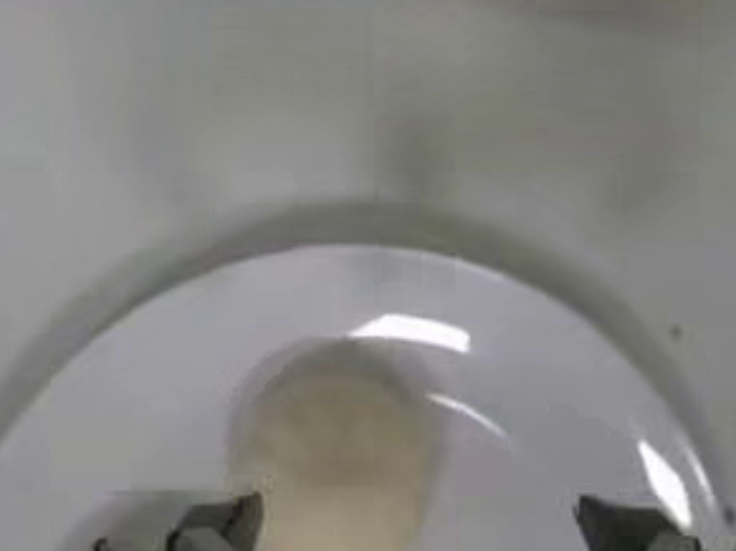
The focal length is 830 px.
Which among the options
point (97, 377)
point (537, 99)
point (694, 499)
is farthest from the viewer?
point (537, 99)

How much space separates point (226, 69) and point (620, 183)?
0.594 feet

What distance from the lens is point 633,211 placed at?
37.5 cm

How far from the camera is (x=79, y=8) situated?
0.348 meters

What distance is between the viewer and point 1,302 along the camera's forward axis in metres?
0.331

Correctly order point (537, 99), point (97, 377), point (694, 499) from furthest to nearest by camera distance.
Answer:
point (537, 99) → point (694, 499) → point (97, 377)

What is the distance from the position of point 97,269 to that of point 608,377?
8.41 inches

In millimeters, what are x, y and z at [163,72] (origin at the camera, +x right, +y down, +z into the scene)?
(-85, -84, 350)

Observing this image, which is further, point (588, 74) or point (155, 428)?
point (588, 74)

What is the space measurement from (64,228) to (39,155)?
0.103 ft

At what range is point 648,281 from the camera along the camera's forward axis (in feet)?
1.220

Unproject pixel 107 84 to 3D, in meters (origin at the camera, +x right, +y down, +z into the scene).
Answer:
(-0.107, -0.078, 0.347)

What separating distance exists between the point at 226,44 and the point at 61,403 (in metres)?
0.162

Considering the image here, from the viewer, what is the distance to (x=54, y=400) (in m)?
0.305

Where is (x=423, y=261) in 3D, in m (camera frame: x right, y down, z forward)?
(0.022, -0.005, 0.330)

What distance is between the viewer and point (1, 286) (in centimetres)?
33.1

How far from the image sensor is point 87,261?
0.337 metres

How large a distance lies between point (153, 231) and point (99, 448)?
0.090m

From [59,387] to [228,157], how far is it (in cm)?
11.5

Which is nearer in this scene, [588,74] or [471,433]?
[471,433]

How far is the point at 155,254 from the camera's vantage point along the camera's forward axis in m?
0.341

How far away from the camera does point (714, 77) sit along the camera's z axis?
15.29 inches
